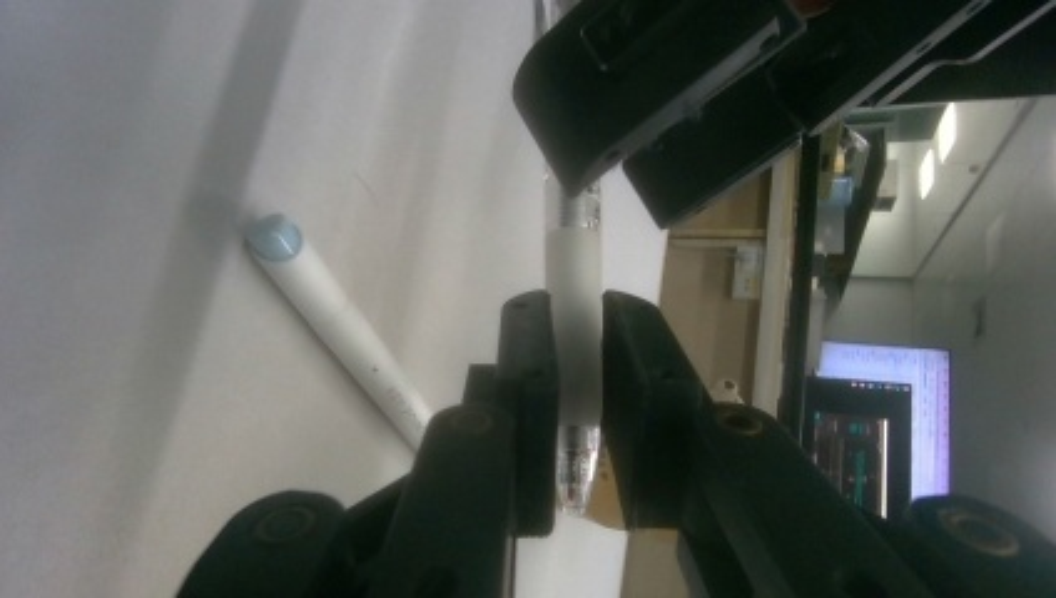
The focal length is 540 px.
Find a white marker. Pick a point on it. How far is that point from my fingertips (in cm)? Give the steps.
Where the fingertips would meet: pixel (570, 330), depth: about 11.2 cm
White marker: pixel (287, 257), depth: about 13.0 cm
Ahead = object depth - fingertip depth = 13.0 - 11.2 = 1.8 cm
Right of the fingertips: about -6.6 cm
Down from the fingertips: about -1.6 cm
Total distance = sqrt(ahead^2 + right^2 + down^2) = sqrt(1.8^2 + (-6.6)^2 + (-1.6)^2) = 7.0 cm
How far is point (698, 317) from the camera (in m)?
1.710
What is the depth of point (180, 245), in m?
0.117
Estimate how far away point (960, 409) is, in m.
3.233
